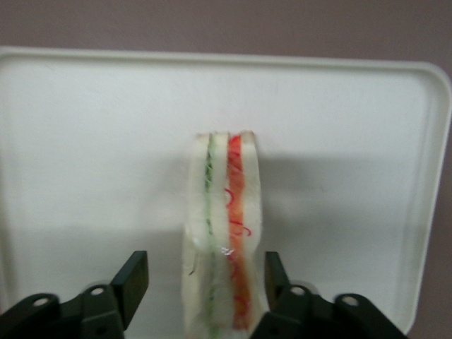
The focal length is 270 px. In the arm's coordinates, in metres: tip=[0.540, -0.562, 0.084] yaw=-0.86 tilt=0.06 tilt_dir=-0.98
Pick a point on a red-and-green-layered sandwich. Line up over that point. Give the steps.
Red-and-green-layered sandwich: at (224, 240)
Going straight down, the gripper lands at: (207, 250)
Gap right in the image ~ 0.011 m
Gap up in the image ~ 0.006 m
Image right, in the arm's axes = (cos(yaw), sin(yaw)) = (cos(-0.86), sin(-0.86)) = (0.652, -0.758)
Image up, in the arm's axes = (-sin(yaw), cos(yaw)) = (0.758, 0.652)
Move = gap right * image right + gap up * image up = 0.011 * (0.652, -0.758) + 0.006 * (0.758, 0.652) = (0.012, -0.004) m
Goal = tip + move = (0.540, -0.562) + (0.012, -0.004) = (0.552, -0.566) m
Length of the move = sqrt(0.012**2 + (-0.004)**2) = 0.013 m
Lined up already (within 0.02 m)? 0.013 < 0.02, so yes
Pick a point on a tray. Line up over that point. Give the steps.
Tray: at (85, 141)
Going straight down, the gripper lands at: (207, 250)
Gap right in the image ~ -0.098 m
Gap up in the image ~ 0.069 m
Image right, in the arm's axes = (cos(yaw), sin(yaw)) = (cos(-0.86), sin(-0.86)) = (0.652, -0.758)
Image up, in the arm's axes = (-sin(yaw), cos(yaw)) = (0.758, 0.652)
Move = gap right * image right + gap up * image up = -0.098 * (0.652, -0.758) + 0.069 * (0.758, 0.652) = (-0.012, 0.119) m
Goal = tip + move = (0.540, -0.562) + (-0.012, 0.119) = (0.528, -0.443) m
Length of the move = sqrt((-0.012)**2 + 0.119**2) = 0.120 m
Lined up already (within 0.02 m)? 0.120 >= 0.02, so no
